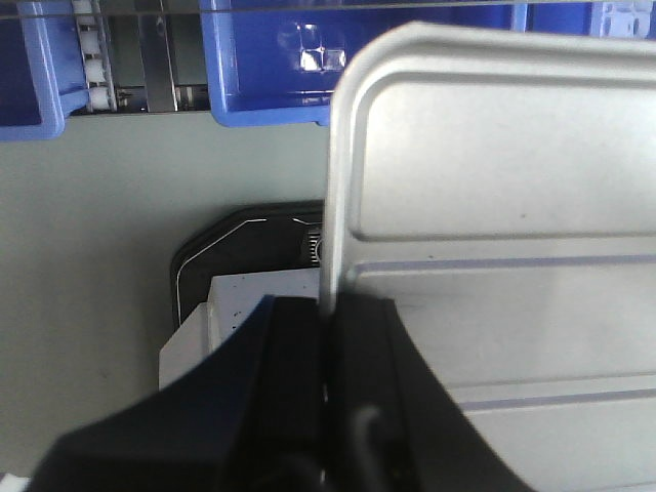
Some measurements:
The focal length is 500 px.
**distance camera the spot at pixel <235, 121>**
Looks like 61.9 cm.

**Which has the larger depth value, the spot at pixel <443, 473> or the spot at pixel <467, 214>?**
The spot at pixel <467, 214> is the farther one.

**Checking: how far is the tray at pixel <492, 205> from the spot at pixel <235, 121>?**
I get 53.2 cm.

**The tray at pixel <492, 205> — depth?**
Estimated at 12.1 cm.

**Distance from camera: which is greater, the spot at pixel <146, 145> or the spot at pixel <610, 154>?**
I'd go with the spot at pixel <146, 145>.

